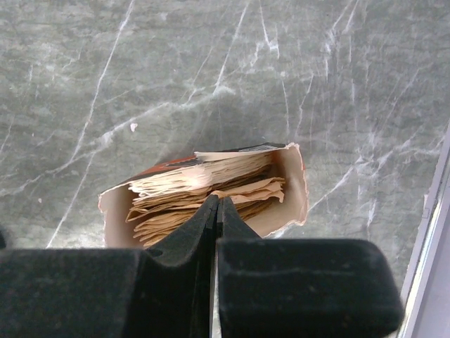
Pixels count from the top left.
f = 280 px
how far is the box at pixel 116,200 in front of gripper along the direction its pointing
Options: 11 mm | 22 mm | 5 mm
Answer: 22 mm
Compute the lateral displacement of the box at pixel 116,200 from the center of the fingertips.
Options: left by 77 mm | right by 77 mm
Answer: left by 77 mm
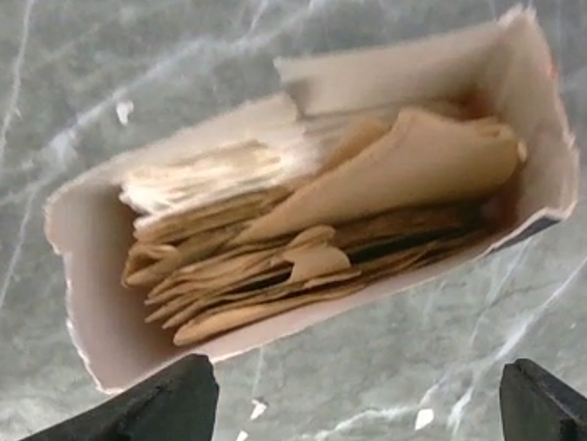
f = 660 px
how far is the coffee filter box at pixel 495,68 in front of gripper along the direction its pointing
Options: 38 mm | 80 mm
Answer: 80 mm
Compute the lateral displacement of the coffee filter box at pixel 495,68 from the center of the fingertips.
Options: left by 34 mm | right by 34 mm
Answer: right by 34 mm
